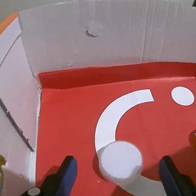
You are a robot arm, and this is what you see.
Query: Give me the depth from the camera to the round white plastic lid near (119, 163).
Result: approx. 140 mm
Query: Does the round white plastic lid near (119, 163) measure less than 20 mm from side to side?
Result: no
